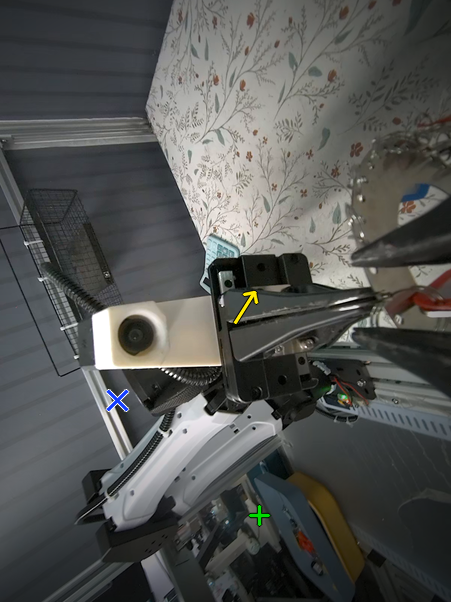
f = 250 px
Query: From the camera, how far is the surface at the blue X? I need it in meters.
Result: 0.631 meters.
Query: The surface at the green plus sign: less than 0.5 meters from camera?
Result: No.
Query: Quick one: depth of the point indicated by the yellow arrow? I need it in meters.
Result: 0.147 meters.
